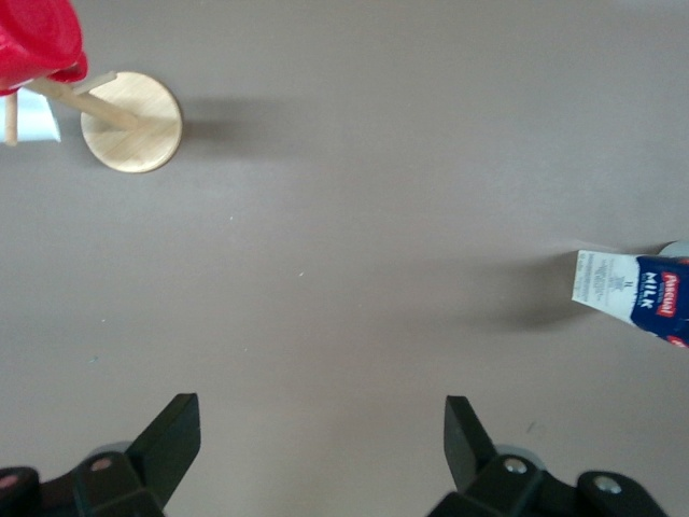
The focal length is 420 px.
the surface at (642,183)–the surface at (433,477) distance:
19.9 inches
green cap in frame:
false
the surface at (580,35) depth estimate:
21.2 inches
the milk seen at (644,305) distance from the surface at (649,198):
7.7 inches
